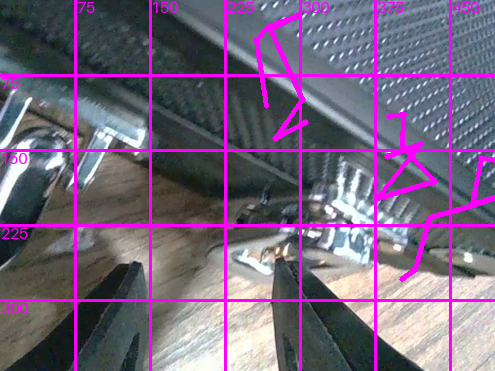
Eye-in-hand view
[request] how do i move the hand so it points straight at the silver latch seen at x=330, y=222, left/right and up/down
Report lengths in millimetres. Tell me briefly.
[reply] 22 mm to the right and 25 mm up, then it's aligned.
